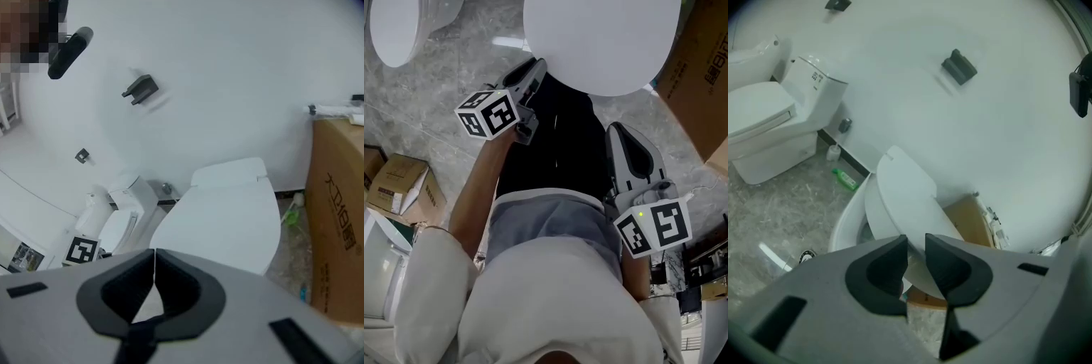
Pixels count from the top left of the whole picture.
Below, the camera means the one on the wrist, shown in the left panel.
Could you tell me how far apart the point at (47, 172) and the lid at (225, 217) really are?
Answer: 2709 millimeters
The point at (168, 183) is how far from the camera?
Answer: 1156 millimeters
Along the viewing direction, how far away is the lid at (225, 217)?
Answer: 498 millimeters
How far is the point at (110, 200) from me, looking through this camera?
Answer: 1875 millimeters
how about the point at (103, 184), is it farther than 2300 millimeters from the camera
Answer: no
